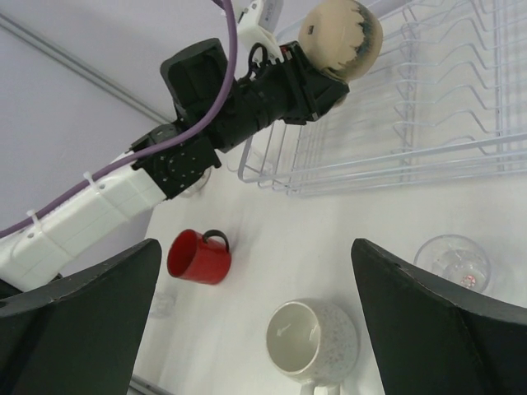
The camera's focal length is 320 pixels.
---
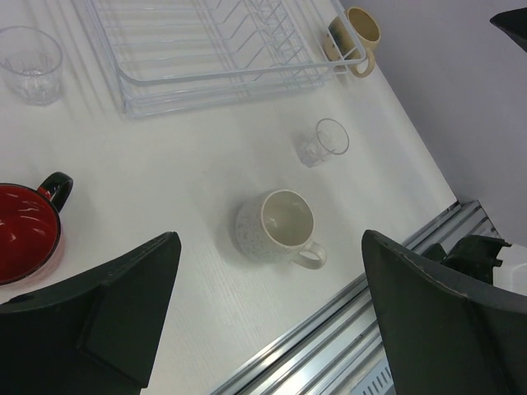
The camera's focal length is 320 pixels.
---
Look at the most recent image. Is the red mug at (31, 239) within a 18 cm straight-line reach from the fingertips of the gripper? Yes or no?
no

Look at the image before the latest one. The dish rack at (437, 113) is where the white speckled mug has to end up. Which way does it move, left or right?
right

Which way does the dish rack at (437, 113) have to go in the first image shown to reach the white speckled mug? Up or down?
down

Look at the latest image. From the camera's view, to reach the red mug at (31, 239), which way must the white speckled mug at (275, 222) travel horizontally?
left

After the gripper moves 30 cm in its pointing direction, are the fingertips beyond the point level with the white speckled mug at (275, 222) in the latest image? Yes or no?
yes

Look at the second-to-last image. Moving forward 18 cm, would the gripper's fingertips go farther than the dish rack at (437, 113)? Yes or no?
no

